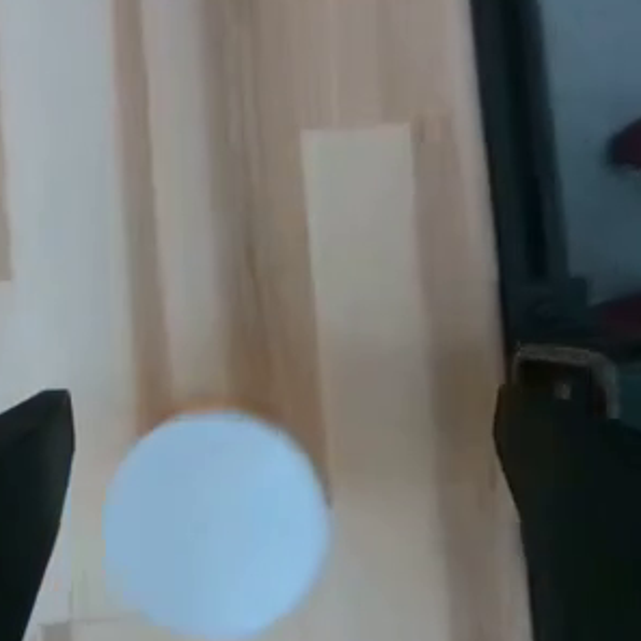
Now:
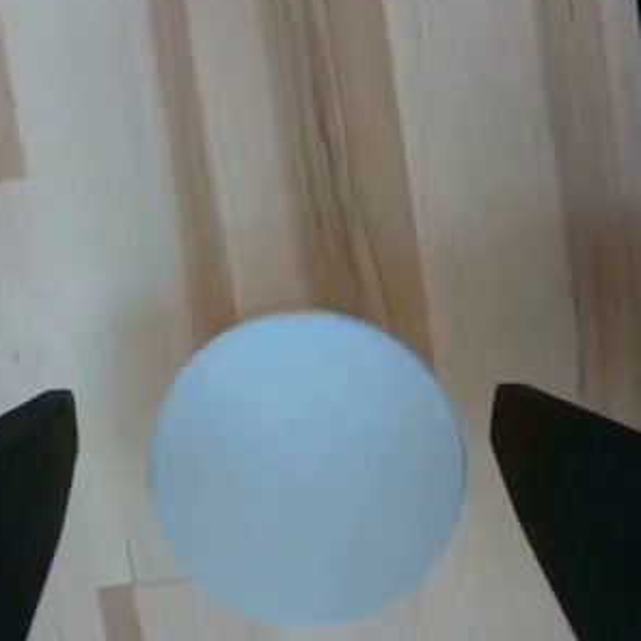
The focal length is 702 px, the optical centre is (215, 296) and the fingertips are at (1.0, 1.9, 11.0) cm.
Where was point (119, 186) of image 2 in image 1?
[87, 291]
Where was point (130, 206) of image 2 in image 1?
[94, 307]
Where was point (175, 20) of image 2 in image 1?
[143, 166]
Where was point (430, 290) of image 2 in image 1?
[325, 395]
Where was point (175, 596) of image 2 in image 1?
[111, 632]
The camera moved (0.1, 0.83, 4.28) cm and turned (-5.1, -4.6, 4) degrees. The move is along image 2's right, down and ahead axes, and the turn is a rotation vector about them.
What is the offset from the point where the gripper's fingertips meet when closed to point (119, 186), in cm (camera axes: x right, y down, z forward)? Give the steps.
In image 1: (87, 291)
Lens distortion: small
Without the rotation = (87, 291) rotated by (5.1, 4.6, -4) degrees = (142, 236)
Parallax in y = 236 − 186 = 50 px
Pixels from centre = 236 − 296 = -60 px
Depth = (focal length × move down − pixels from centre × move ahead) ÷ parallax = (702 × 0.83 − (-60) × 4.28) ÷ 50 = (582.66 − (-256.8)) ÷ 50 = 839.46 ÷ 50 = 16.8 cm
Right of the camera = (x − centre x) × depth ÷ focal length = (119 − 215) × 16.8 ÷ 702 = -2.3 cm
Down from the camera = (y − centre y) × depth ÷ focal length = (186 − 296) × 16.8 ÷ 702 = -2.6 cm
From the fingertips = (right, down, depth) − fingertips = (-2.3, -2.6, 16.8) − (1.0, 1.9, 11.0) = (-3.3, -4.5, 5.8) cm
If I closed now, would that point be between the fingertips? no
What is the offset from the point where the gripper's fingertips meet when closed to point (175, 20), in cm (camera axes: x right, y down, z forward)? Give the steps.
In image 1: (143, 166)
Lens distortion: small
Without the rotation = (143, 166) rotated by (5.1, 4.6, -4) degrees = (187, 105)
Parallax in y = 105 − 20 = 85 px
Pixels from centre = 105 − 296 = -191 px
Depth = (focal length × move down − pixels from centre × move ahead) ÷ parallax = (702 × 0.83 − (-191) × 4.28) ÷ 85 = (582.66 − (-817.48)) ÷ 85 = 1400.14 ÷ 85 = 16.5 cm
Right of the camera = (x − centre x) × depth ÷ focal length = (175 − 215) × 16.5 ÷ 702 = -0.9 cm
Down from the camera = (y − centre y) × depth ÷ focal length = (20 − 296) × 16.5 ÷ 702 = -6.5 cm
From the fingertips = (right, down, depth) − fingertips = (-0.9, -6.5, 16.5) − (1.0, 1.9, 11.0) = (-1.9, -8.4, 5.5) cm
If I closed now, would that point be between the fingertips? no
